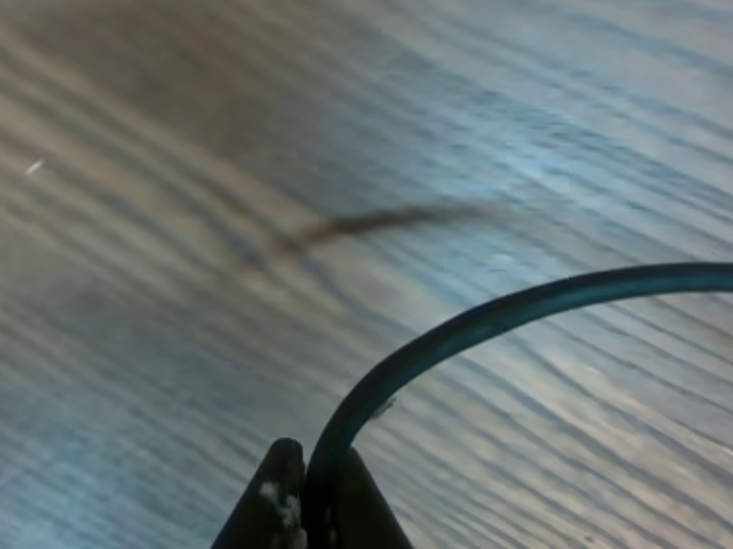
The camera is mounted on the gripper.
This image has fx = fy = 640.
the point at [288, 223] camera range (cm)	14.1
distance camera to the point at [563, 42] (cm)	14.1
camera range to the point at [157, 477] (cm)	14.6
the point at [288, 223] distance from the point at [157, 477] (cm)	6.7
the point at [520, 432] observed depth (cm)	15.3
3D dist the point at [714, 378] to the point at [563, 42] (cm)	8.6
